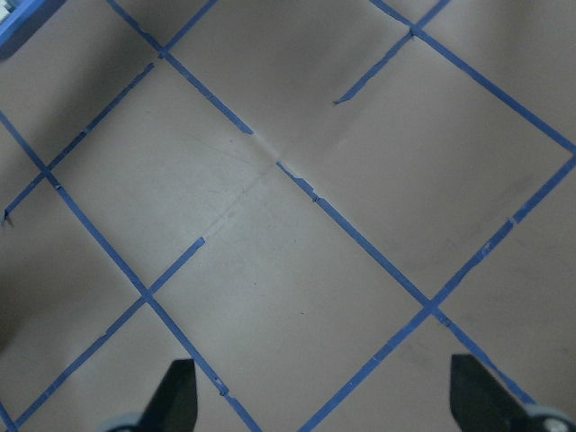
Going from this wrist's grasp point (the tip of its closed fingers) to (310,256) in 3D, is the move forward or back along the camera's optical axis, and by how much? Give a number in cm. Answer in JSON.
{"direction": "forward", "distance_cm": 33.9}

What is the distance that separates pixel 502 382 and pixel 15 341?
59.8 centimetres

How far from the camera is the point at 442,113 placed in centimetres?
50.1

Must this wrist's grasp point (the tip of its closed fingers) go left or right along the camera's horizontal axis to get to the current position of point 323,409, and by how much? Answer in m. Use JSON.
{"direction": "right", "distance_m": 0.026}

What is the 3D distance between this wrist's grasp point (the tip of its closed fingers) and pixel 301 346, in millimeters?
337

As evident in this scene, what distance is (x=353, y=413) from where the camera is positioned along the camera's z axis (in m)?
0.46

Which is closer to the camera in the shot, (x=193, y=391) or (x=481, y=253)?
(x=193, y=391)

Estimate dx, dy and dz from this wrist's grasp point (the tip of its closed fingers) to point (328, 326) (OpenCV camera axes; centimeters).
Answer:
(3.3, 6.8, 32.2)

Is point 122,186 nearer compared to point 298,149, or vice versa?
point 298,149

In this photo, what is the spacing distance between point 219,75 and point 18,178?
1.057 ft

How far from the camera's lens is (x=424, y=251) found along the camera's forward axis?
1.564 ft

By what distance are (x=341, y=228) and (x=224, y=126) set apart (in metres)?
0.21

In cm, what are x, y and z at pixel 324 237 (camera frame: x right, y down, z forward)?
(4.2, 2.4, 50.1)

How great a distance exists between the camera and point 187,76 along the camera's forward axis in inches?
22.76

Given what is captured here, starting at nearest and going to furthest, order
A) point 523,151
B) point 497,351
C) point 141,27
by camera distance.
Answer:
point 497,351, point 523,151, point 141,27

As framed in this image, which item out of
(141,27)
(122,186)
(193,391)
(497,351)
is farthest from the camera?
(141,27)

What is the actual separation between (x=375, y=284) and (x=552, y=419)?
0.38 meters

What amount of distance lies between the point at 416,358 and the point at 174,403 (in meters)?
0.39

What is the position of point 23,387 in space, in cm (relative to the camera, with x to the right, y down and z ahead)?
(-34.4, 22.1, 54.0)

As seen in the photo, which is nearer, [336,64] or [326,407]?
[326,407]

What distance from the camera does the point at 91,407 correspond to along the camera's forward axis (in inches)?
20.35

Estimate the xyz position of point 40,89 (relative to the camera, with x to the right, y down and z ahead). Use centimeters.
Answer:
(-36.7, -18.8, 61.5)

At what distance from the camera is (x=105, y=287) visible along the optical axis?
1.778 ft

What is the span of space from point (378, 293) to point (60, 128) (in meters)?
0.49

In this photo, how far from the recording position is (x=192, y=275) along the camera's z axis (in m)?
0.52

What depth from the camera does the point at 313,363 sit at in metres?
0.48

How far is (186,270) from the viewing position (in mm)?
525
